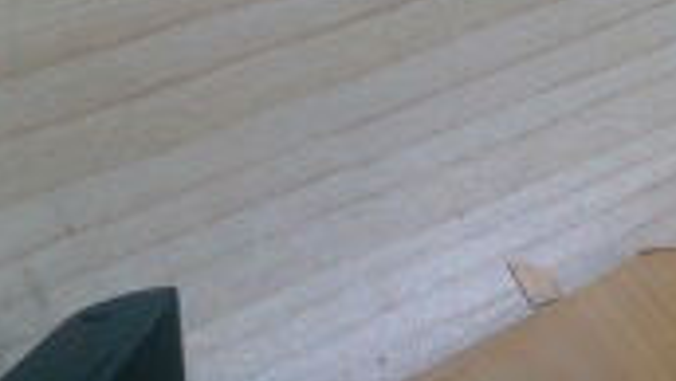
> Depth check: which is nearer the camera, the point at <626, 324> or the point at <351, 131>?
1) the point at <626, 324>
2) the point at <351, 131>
1
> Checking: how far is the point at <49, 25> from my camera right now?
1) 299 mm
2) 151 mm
2
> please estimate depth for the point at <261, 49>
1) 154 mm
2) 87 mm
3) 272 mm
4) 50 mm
1
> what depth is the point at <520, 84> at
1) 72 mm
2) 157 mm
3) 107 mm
2
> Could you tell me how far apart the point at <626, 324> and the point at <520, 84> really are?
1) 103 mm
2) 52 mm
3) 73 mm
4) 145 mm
2
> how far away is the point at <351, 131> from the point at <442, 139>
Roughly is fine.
16 mm
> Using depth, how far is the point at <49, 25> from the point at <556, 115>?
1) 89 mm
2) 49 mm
1
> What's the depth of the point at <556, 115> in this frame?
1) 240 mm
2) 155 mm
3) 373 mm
2
